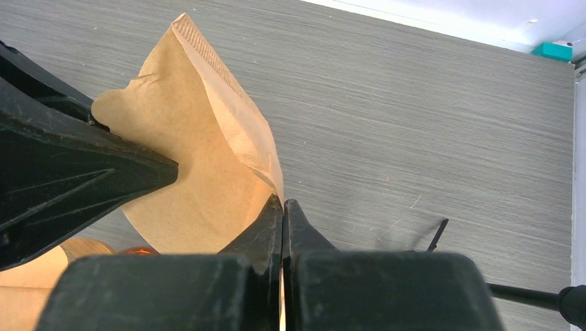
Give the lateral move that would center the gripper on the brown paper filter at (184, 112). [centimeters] 4.5 cm to the left
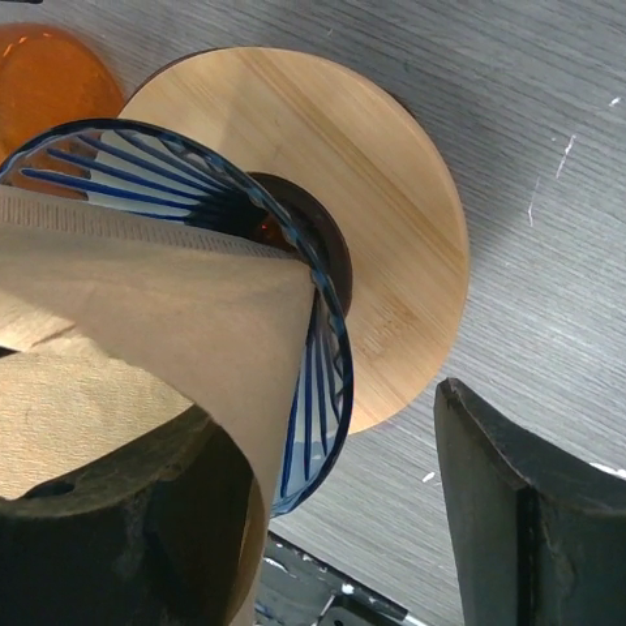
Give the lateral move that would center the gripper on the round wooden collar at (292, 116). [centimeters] 1.4 cm to the left
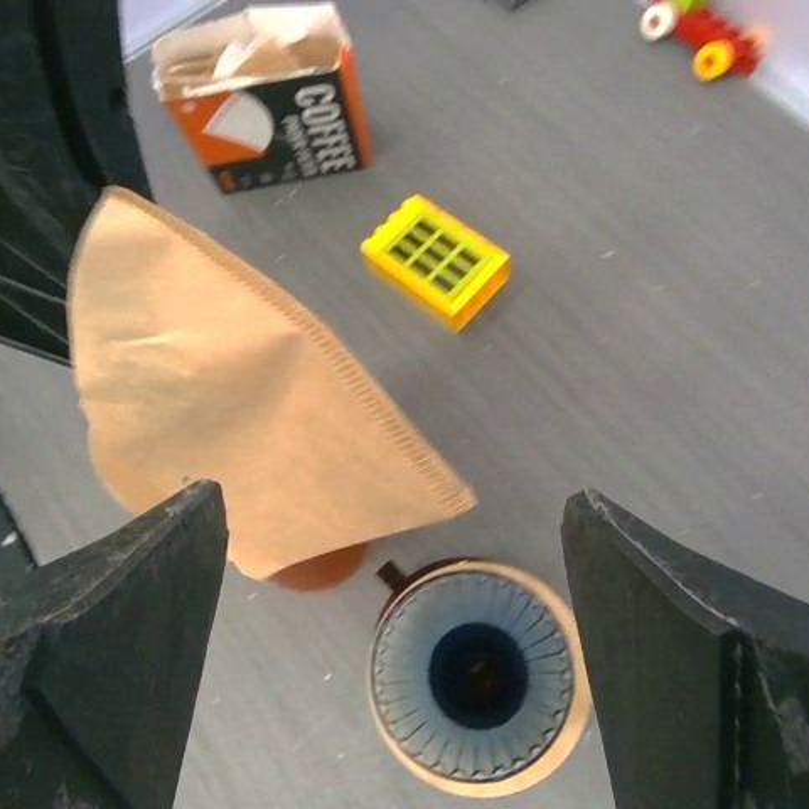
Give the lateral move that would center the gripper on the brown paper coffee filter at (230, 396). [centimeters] 4.3 cm to the left
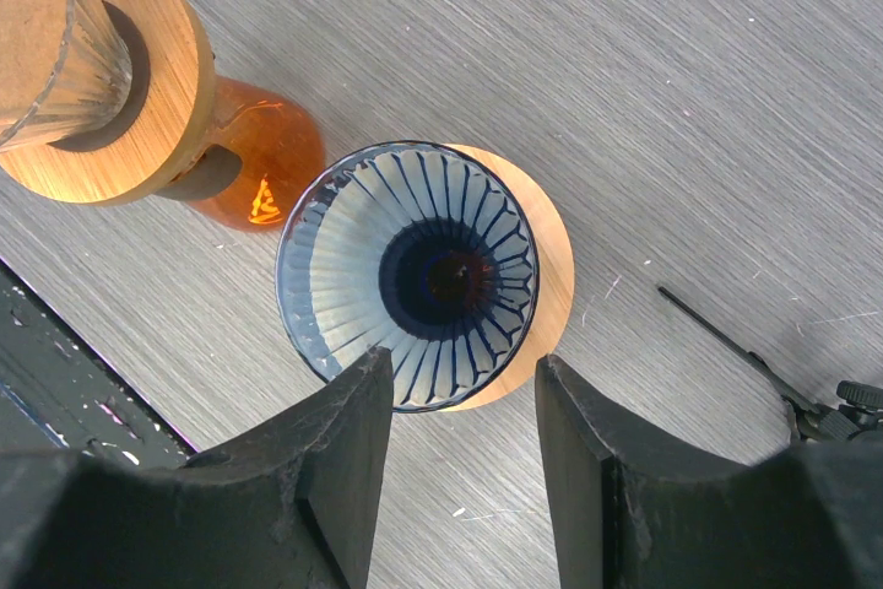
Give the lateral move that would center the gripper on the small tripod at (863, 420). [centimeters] 18.6 cm to the right
